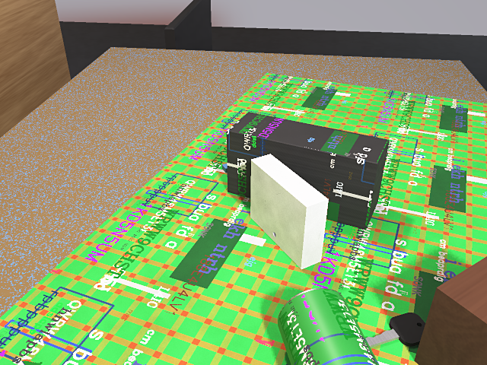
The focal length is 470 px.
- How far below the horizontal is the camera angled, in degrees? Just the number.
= 32
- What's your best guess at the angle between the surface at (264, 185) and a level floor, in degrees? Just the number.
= 90
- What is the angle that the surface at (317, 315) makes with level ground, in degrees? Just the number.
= 14
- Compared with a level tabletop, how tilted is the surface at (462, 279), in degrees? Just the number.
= 0
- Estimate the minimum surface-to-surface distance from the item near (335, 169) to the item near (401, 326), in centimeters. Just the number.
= 11.1
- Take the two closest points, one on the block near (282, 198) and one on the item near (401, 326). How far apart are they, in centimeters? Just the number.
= 8.4
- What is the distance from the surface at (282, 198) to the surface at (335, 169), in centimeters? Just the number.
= 6.9
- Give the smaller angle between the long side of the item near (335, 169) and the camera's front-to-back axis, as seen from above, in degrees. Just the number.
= 64
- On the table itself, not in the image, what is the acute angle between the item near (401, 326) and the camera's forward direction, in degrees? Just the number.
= 71
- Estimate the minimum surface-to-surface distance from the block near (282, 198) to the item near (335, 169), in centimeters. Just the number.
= 1.3
